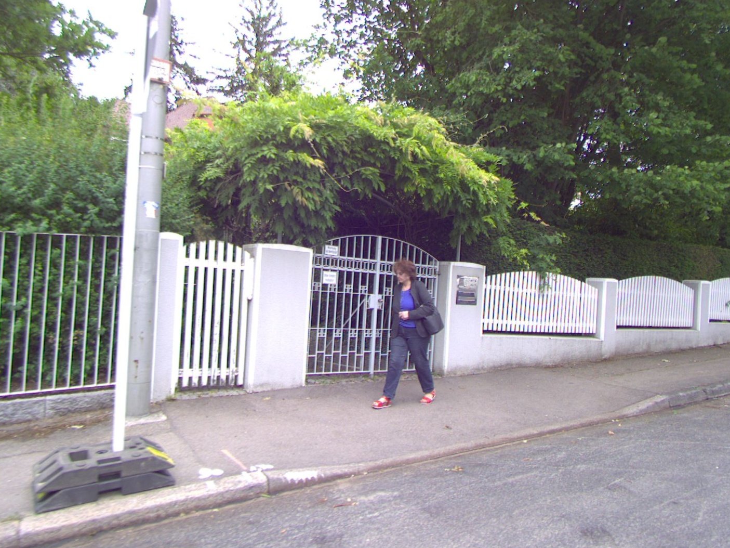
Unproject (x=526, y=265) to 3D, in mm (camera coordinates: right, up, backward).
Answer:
(2623, 140, -8733)

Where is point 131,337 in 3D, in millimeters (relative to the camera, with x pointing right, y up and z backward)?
(-2069, -542, -4356)

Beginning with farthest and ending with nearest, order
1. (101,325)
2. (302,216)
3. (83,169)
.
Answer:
(302,216), (101,325), (83,169)

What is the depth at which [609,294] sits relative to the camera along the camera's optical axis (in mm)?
9622

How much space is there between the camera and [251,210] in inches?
218

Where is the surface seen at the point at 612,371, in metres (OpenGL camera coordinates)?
(3.68, -1.40, -8.10)

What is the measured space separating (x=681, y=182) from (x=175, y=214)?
7259 millimetres

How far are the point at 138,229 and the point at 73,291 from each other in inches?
43.2

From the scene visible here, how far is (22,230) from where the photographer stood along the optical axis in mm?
4276

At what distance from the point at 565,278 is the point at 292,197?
18.1 feet

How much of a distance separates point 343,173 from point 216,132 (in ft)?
5.08

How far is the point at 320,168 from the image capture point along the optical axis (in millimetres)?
5931

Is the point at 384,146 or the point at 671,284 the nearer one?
the point at 384,146

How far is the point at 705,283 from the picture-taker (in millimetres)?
12078

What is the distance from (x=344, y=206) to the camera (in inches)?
370

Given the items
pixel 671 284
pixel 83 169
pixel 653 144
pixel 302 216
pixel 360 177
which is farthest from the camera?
pixel 671 284

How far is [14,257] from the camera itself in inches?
178

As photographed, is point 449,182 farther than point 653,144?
No

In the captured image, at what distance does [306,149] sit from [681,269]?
10.1m

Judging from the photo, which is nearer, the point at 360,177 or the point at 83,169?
the point at 83,169

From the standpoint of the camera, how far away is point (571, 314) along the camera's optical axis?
9.20m

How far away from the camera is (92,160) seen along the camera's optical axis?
15.5ft

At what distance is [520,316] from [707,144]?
4327 mm
